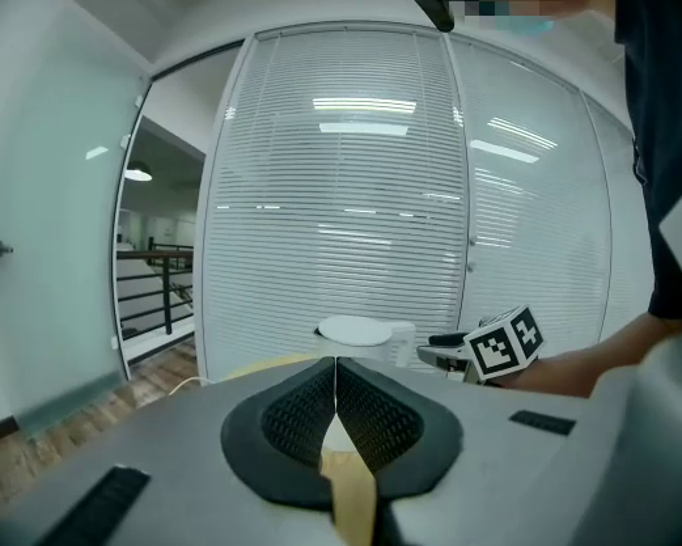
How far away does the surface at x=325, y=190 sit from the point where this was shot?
About 74.8 cm.

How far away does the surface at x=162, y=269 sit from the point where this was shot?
About 166.9 cm.

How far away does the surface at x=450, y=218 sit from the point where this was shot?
About 72.2 cm.

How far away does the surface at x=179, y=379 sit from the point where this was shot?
About 130.9 cm.

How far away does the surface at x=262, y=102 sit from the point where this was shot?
About 72.6 cm.

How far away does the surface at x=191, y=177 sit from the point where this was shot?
About 236.1 cm.

